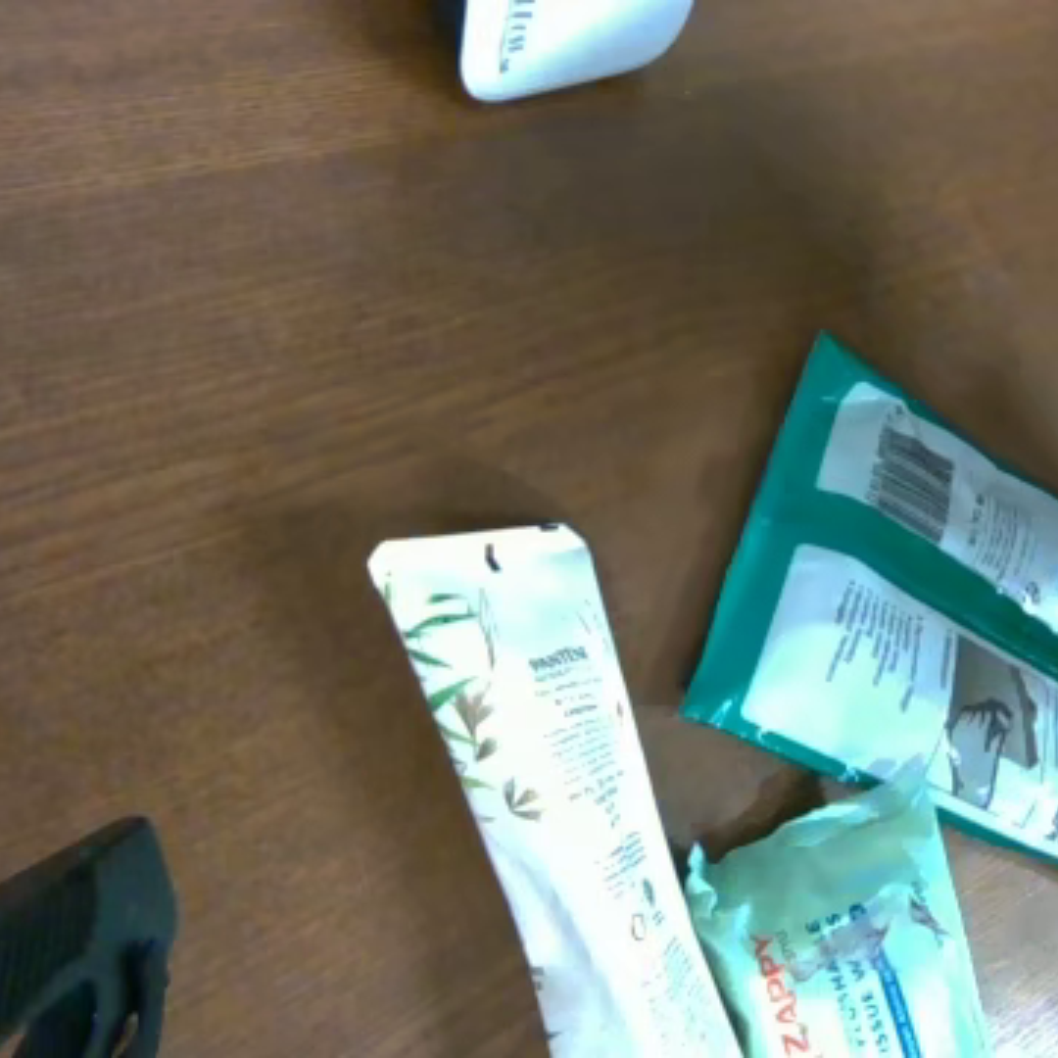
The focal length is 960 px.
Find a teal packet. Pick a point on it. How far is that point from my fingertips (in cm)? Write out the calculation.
Where the fingertips would meet: pixel (637, 868), depth ≈ 9.5 cm
Teal packet: pixel (824, 906), depth ≈ 25.2 cm
Forward = object depth − fingertip depth = 25.2 − 9.5 = 15.7 cm
Right of the fingertips ≈ 4.8 cm
Down from the fingertips ≈ 6.6 cm
Total distance = √(forward² + right² + down²) = √(15.7² + 4.8² + 6.6²) = 17.7 cm
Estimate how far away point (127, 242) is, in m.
0.27
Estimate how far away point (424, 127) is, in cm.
30.9
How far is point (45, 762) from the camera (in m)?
0.23
